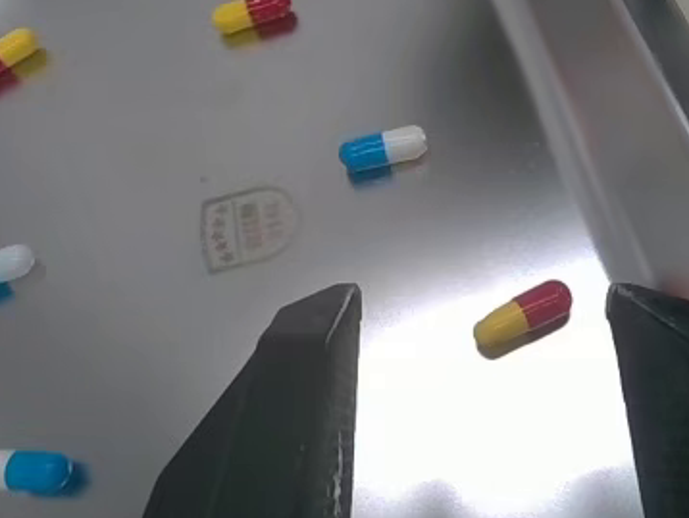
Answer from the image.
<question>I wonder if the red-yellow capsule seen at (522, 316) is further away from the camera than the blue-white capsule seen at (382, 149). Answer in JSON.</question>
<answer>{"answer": false}</answer>
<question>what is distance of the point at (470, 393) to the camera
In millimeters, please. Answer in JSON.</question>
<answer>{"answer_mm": 144}</answer>
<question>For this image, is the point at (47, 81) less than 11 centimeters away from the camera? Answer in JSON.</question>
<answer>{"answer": false}</answer>
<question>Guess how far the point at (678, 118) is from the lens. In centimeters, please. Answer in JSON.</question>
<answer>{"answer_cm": 13.3}</answer>
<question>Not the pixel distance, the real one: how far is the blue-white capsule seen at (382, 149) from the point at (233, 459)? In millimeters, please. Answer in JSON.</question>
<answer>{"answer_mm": 109}</answer>
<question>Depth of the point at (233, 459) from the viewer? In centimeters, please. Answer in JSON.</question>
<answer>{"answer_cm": 6.8}</answer>
